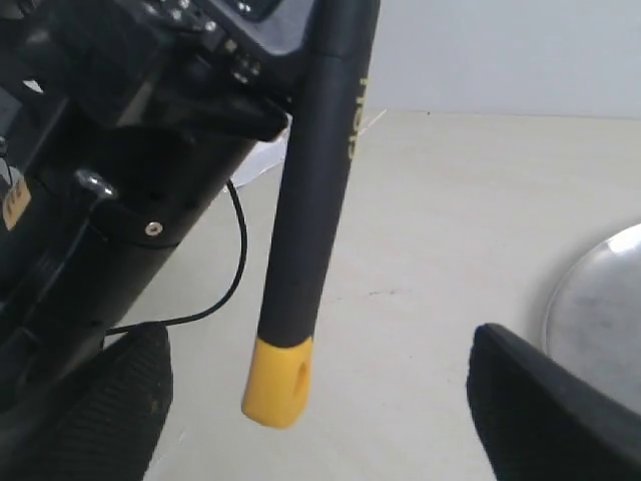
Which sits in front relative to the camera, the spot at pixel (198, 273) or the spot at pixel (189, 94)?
The spot at pixel (189, 94).
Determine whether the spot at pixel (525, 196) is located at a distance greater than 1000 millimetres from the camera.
No.
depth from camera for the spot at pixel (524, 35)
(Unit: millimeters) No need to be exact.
Around 618 millimetres.
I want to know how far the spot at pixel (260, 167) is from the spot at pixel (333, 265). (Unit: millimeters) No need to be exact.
Around 466 millimetres.
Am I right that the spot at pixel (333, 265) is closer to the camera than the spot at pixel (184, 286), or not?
Yes.
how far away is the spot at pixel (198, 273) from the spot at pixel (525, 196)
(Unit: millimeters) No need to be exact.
Around 562 millimetres.
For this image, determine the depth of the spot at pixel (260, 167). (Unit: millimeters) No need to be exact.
Around 1082 millimetres.
